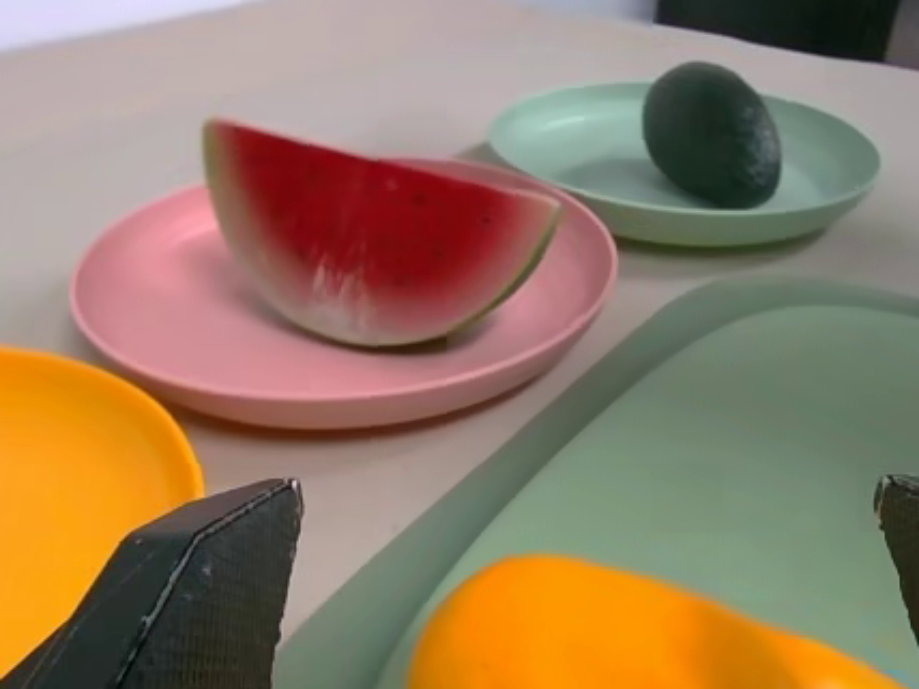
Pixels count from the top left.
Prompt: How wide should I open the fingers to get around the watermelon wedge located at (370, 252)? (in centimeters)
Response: 6.2

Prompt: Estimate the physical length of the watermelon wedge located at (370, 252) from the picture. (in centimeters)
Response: 10.6

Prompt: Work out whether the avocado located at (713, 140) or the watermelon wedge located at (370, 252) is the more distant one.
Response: avocado

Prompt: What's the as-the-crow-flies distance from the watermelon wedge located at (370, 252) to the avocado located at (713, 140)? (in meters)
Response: 0.187

